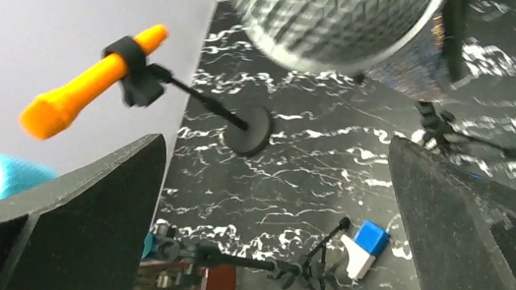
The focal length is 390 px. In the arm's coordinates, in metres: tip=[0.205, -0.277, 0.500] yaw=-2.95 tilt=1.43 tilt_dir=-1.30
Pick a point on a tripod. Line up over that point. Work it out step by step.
Tripod: pixel (197, 254)
Where the gripper would land: (447, 274)
Offset right in the image ≈ -0.176 m
Offset up in the image ≈ -0.005 m, after correcting for the viewing angle (in raw pixels, the point is above the landing spot)
Image right, in the arm's axes = (cos(yaw), sin(yaw)) = (cos(-2.95), sin(-2.95)) = (-0.982, -0.190)
Image up, in the arm's axes = (-sin(yaw), cos(yaw)) = (0.190, -0.982)
Move = offset right · image right + offset up · image up = -0.176 · (-0.982, -0.190) + (-0.005) · (0.190, -0.982) = (0.172, 0.038) m
Goal = tip + move = (0.205, -0.277) + (0.172, 0.038) = (0.377, -0.239) m
Distance to move = √(0.172² + 0.038²) = 0.176 m
Lined up before the move (within 0.02 m)? 0.176 ≥ 0.02, so no
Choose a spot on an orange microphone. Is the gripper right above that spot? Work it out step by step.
Orange microphone: pixel (53, 111)
Where the gripper would land: (447, 274)
Offset right in the image ≈ -0.345 m
Offset up in the image ≈ 0.147 m
Image right, in the arm's axes = (cos(yaw), sin(yaw)) = (cos(-2.95), sin(-2.95)) = (-0.982, -0.190)
Image up, in the arm's axes = (-sin(yaw), cos(yaw)) = (0.190, -0.982)
Move = offset right · image right + offset up · image up = -0.345 · (-0.982, -0.190) + 0.147 · (0.190, -0.982) = (0.367, -0.079) m
Goal = tip + move = (0.205, -0.277) + (0.367, -0.079) = (0.572, -0.356) m
Distance to move = √(0.367² + (-0.079)²) = 0.375 m
Lined up (within 0.02 m)? 0.375 ≥ 0.02, so no
